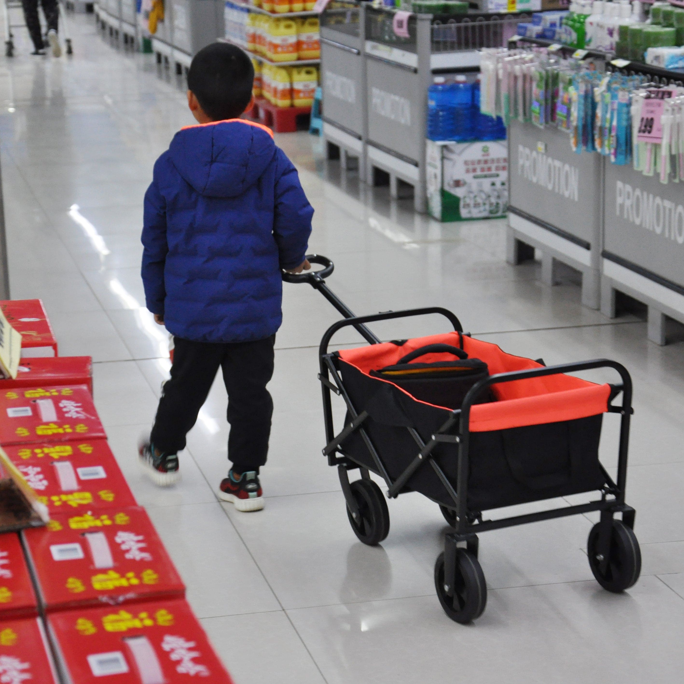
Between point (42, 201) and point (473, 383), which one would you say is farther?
point (42, 201)

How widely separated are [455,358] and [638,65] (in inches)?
138

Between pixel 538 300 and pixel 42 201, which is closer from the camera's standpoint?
pixel 538 300

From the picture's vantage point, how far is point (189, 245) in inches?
249

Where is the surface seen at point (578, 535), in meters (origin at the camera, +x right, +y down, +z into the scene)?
(0.73, 0.59, 6.43)

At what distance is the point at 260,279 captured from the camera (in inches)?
253

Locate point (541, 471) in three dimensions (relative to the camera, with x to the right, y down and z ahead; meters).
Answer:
(0.51, 0.33, 5.34)

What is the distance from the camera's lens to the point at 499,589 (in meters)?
5.83

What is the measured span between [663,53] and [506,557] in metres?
3.98

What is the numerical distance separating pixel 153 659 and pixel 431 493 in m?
2.43

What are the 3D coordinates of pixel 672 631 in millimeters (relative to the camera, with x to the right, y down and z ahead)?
(854, 750, 5423)

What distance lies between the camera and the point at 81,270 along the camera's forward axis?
41.1 ft

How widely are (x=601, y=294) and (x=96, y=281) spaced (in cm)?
305

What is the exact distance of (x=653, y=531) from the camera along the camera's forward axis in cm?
646

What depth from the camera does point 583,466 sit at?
541cm

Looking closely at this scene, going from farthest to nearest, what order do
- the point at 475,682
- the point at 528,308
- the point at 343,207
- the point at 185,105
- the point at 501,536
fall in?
the point at 185,105, the point at 343,207, the point at 528,308, the point at 501,536, the point at 475,682

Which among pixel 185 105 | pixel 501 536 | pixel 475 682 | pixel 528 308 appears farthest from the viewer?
pixel 185 105

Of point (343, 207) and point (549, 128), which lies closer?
point (549, 128)

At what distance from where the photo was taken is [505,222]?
14.7 metres

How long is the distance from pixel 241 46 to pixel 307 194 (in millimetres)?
7176

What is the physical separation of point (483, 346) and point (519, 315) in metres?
4.52

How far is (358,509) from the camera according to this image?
6349mm

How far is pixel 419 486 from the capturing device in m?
5.59
